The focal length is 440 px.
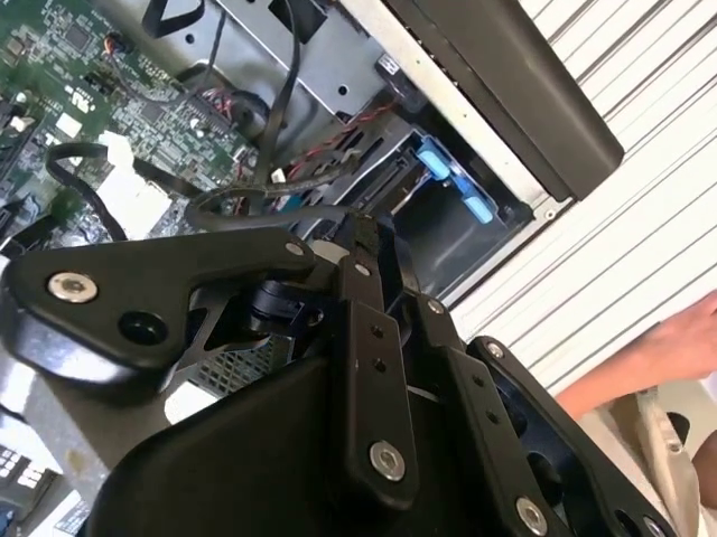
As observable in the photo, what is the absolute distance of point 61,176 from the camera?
18.6 cm

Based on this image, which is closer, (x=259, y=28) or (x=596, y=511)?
(x=596, y=511)

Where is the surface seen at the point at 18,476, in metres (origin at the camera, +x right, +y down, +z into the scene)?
(-0.249, 0.153, 0.322)

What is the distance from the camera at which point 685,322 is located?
1.868 ft

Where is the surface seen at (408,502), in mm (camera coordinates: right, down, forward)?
(7, 32, 60)

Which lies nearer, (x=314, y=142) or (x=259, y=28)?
(x=259, y=28)

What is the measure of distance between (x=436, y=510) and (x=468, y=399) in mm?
23

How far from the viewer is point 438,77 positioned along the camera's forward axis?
0.555ft

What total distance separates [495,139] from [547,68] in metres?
0.032

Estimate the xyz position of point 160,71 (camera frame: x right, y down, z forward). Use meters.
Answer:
(-0.131, -0.131, 0.292)

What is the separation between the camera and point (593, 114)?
0.184m

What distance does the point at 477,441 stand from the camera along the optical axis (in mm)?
76

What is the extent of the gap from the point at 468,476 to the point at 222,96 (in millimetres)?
290

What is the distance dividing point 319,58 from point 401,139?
7.2 centimetres

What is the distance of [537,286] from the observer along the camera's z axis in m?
0.418

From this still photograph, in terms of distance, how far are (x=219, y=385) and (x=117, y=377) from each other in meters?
0.192

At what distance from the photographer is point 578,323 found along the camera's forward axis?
442 mm

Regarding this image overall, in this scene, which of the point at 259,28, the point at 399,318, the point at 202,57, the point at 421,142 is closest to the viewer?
the point at 399,318

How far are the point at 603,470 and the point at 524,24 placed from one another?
156 millimetres

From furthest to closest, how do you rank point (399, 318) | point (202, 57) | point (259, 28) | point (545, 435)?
point (202, 57)
point (259, 28)
point (399, 318)
point (545, 435)

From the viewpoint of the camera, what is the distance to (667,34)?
1.077ft

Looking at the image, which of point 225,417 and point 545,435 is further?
point 545,435

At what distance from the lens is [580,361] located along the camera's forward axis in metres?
0.466
